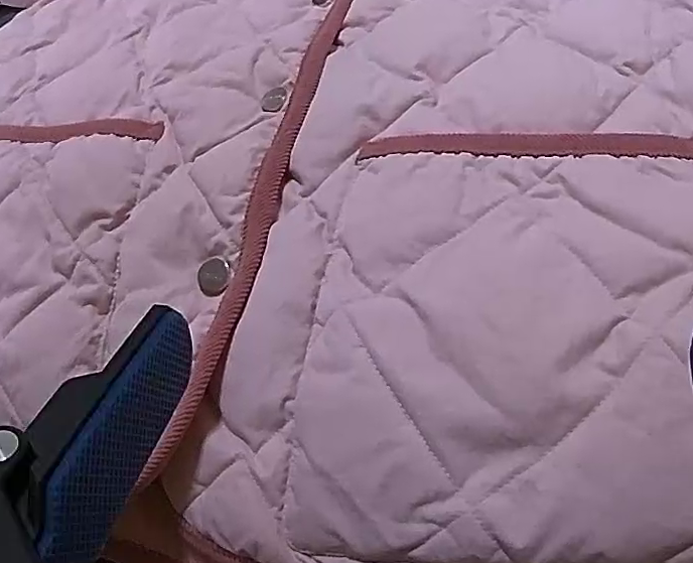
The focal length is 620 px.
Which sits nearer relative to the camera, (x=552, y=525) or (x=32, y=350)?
(x=552, y=525)

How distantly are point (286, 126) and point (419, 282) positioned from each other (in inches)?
4.35

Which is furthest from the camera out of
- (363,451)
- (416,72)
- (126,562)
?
(416,72)

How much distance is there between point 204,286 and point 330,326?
0.196ft

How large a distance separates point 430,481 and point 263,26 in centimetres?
26.8

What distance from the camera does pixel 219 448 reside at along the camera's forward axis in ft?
0.691

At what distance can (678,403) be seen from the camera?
16.2 centimetres

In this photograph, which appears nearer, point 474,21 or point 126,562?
point 126,562

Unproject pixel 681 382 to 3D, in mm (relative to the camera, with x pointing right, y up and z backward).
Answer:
(97, -34, -165)

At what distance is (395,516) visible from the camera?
17.9cm

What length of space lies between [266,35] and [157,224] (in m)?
0.138

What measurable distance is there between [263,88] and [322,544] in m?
0.214

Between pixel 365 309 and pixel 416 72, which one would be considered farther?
pixel 416 72

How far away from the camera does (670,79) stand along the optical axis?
23.4 cm

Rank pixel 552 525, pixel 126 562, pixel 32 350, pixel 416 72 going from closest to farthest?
pixel 552 525 < pixel 126 562 < pixel 32 350 < pixel 416 72

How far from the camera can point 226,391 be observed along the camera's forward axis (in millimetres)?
217

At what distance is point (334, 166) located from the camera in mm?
256

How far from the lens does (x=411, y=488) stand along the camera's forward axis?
0.588 ft

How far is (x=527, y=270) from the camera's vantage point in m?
0.199

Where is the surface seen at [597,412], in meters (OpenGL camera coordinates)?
(0.072, -0.041, -0.169)

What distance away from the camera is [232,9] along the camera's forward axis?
1.170 ft

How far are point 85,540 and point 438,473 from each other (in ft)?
0.387

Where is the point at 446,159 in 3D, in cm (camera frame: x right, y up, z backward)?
(3.9, 4.8, -23.7)
